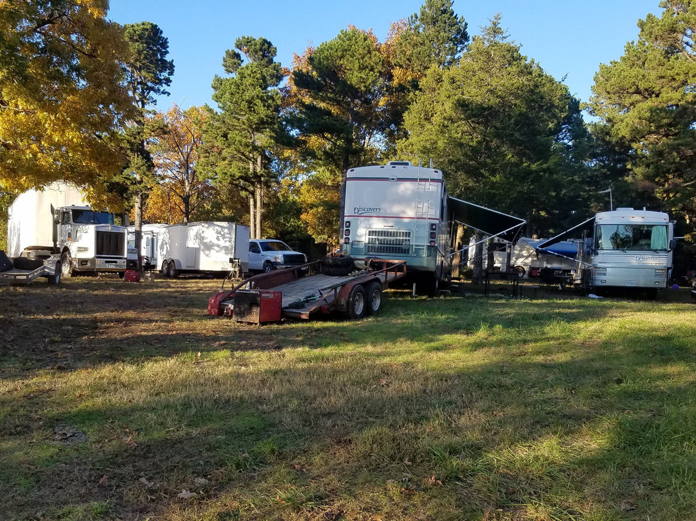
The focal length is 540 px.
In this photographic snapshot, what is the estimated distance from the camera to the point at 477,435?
13.9 ft

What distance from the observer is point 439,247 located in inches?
551

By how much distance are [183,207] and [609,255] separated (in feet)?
114

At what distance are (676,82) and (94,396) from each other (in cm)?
2868

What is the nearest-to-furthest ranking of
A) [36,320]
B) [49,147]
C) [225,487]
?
[225,487]
[36,320]
[49,147]

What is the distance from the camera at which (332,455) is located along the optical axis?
156 inches

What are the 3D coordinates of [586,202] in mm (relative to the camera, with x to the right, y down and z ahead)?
(18378, -4452, 41875)

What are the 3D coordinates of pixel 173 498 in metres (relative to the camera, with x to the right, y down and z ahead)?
(-1.08, 1.47, 3.34)

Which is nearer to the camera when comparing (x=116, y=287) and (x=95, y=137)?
(x=95, y=137)

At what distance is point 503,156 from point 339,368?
2249cm

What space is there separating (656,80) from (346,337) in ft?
82.3

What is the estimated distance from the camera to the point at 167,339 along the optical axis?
8.45 meters

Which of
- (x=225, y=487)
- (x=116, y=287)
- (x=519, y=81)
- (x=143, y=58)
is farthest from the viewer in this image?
(x=143, y=58)

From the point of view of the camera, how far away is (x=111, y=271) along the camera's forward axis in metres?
21.0

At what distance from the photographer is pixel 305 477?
361 centimetres

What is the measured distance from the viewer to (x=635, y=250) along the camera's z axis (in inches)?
689

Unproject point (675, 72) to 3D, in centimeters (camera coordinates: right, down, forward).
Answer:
(1517, -869, 2511)

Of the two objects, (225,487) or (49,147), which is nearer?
(225,487)

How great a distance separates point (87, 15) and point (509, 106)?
20925 mm

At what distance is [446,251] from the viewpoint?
15.8 meters

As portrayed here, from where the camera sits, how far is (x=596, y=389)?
5645 mm

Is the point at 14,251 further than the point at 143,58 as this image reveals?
No

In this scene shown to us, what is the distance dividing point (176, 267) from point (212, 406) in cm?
2025
